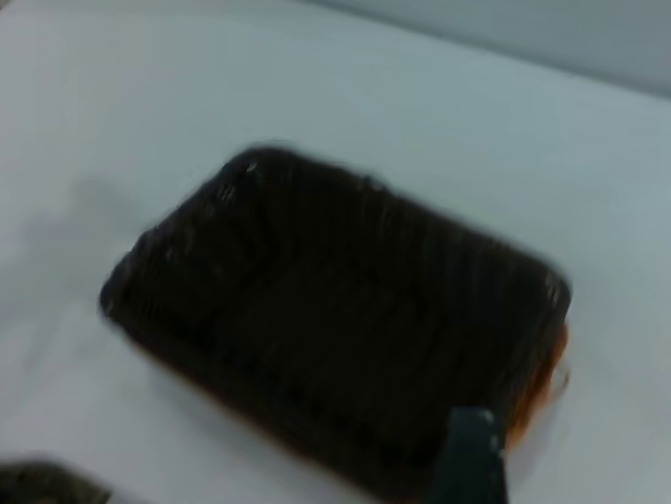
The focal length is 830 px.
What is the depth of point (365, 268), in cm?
65.9
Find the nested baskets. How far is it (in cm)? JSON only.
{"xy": [331, 327], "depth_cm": 64.2}
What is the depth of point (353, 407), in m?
0.601
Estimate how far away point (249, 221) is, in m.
0.657
